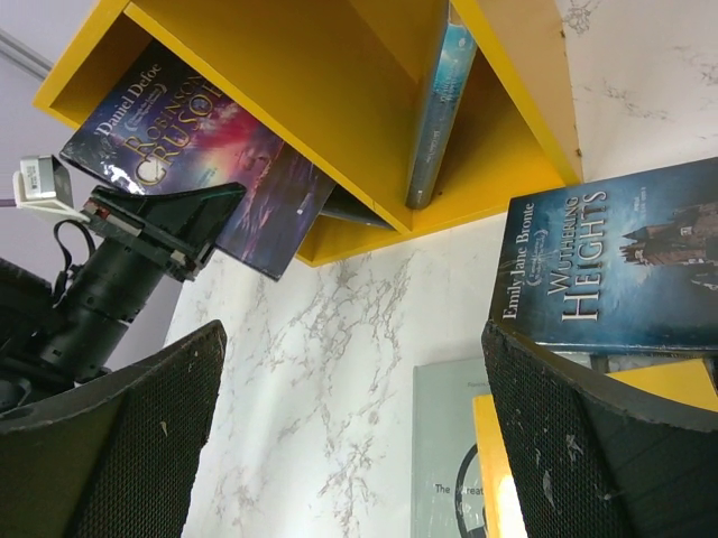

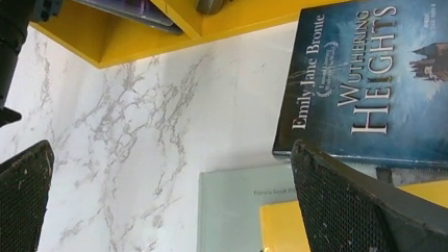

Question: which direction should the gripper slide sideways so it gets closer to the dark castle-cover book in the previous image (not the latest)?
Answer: right

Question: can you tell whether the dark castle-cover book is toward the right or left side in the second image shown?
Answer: right

